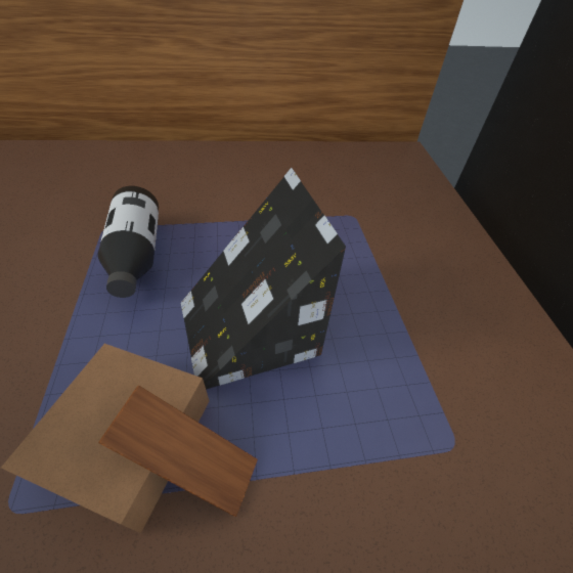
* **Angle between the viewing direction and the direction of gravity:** 42 deg
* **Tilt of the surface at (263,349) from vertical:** 0 deg
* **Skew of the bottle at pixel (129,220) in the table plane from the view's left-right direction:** 79 deg
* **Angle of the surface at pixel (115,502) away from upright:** 90 deg
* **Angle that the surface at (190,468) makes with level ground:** 38 deg
